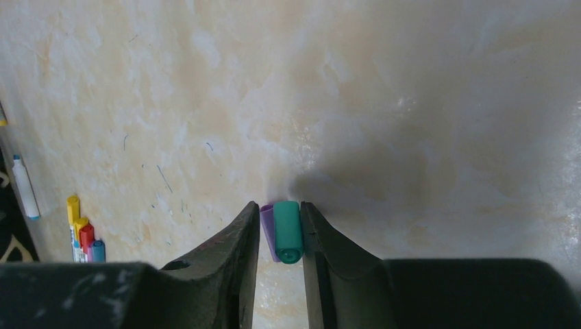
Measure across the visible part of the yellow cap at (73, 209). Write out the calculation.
Actual size ≈ 3.5 cm
Edges: (72, 195), (74, 223)
Size in the image = √((74 − 72)² + (223 − 195)²) = 28 px
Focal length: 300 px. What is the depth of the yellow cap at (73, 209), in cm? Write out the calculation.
Depth = focal length × actual size / size in the image = 300 × 3.5 / 28 = 37.5 cm
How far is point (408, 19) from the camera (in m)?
0.103
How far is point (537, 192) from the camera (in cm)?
9.5
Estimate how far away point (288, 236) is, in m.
0.128
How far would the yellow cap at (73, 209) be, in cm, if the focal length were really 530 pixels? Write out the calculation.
Depth = focal length × actual size / size in the image = 530 × 3.5 / 28 = 66.2 cm
